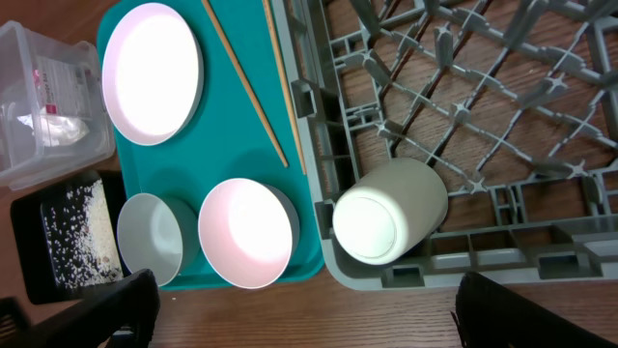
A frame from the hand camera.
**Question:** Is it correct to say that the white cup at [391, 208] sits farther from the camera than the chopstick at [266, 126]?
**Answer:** no

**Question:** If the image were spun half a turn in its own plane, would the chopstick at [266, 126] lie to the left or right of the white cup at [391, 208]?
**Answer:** right

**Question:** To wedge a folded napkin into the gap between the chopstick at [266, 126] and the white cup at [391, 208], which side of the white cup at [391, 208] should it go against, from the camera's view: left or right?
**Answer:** left

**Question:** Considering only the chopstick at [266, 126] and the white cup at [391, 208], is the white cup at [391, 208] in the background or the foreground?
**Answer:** the foreground

